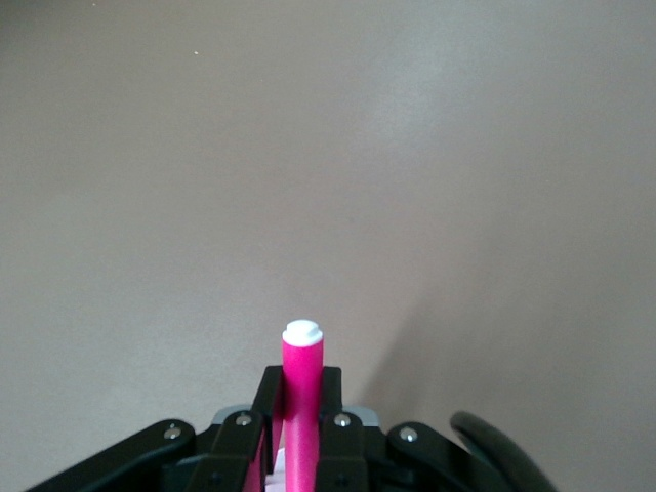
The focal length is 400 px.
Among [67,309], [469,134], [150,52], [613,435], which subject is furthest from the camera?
[150,52]

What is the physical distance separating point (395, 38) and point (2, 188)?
0.399 meters

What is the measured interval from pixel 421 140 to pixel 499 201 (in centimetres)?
8.8

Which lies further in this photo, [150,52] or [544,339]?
[150,52]

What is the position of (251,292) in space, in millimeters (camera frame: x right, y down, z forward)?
(-65, 37, 326)

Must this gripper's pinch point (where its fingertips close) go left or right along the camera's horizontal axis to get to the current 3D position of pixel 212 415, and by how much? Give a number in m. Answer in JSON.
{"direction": "left", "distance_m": 0.079}

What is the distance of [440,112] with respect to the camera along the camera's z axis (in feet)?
1.216

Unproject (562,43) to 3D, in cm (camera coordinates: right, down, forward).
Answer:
(23.0, -20.2, 38.9)

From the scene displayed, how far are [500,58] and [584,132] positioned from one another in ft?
0.350

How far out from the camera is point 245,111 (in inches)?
14.83

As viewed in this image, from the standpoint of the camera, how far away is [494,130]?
363 mm

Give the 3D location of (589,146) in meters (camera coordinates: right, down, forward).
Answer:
(0.235, -0.092, 0.356)

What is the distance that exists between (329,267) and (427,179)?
0.117 metres

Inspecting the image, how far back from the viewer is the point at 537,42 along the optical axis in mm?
391

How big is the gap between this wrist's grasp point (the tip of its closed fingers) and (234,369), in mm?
163

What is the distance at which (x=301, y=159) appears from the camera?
36.0 centimetres

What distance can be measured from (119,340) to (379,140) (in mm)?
280

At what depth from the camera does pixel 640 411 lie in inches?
11.48

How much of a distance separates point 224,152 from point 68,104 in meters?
0.170

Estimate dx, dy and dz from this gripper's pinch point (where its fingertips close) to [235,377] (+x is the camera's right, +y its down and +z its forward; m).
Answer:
(-0.063, 0.041, 0.143)

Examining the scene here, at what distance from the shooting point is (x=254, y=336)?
0.316 meters

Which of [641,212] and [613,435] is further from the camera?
[641,212]

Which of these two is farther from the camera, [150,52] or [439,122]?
[150,52]

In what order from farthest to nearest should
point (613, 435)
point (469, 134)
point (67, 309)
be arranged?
point (469, 134), point (67, 309), point (613, 435)

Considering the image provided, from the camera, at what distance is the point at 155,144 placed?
1.211 ft

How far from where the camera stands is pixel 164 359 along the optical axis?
31.2 cm

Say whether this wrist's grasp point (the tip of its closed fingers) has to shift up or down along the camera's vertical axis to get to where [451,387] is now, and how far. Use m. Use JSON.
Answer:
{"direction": "down", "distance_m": 0.047}
